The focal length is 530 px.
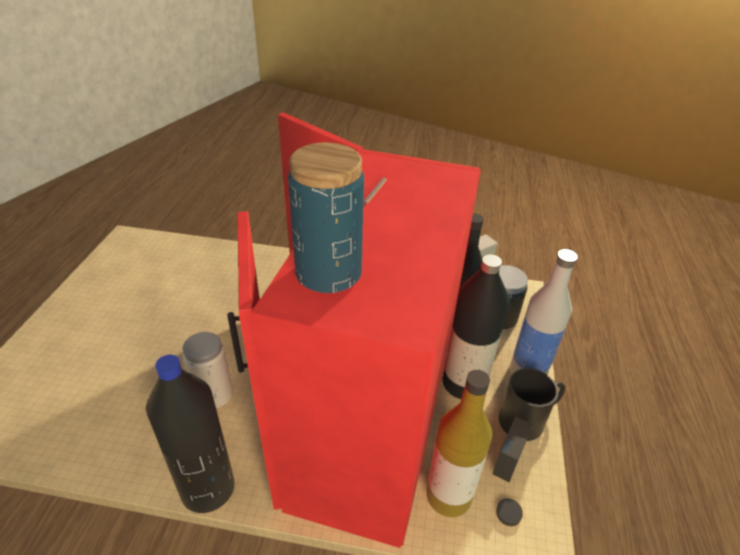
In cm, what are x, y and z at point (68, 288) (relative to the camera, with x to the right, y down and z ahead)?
(-70.2, 2.5, 124.4)

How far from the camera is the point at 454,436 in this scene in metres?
0.737

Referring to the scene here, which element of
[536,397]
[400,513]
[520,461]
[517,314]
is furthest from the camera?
[517,314]

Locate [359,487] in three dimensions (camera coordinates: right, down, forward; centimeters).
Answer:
(-1.5, 29.0, 73.6)

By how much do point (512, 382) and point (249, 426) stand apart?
1.600ft

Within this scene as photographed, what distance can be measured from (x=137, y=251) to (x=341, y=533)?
891 mm

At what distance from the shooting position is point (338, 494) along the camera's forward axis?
76.4 cm

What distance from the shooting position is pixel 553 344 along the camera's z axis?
3.247ft

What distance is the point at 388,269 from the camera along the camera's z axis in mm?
630

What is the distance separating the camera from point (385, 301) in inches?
23.16

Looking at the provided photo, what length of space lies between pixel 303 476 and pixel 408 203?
0.415m

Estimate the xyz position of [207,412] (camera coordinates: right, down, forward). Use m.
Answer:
(-0.220, 0.183, 0.724)

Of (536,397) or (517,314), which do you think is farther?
(517,314)

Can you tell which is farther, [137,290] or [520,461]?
[137,290]

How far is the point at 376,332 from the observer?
0.551 m

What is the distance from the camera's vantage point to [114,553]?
1.542 metres

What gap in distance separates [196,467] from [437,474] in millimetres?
354

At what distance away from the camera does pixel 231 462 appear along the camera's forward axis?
3.009 ft

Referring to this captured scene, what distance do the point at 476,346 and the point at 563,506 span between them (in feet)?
0.961

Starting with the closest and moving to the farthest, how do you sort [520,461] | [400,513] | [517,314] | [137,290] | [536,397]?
[400,513] → [520,461] → [536,397] → [517,314] → [137,290]

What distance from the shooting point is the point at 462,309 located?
906mm

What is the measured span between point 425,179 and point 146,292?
77.1 centimetres
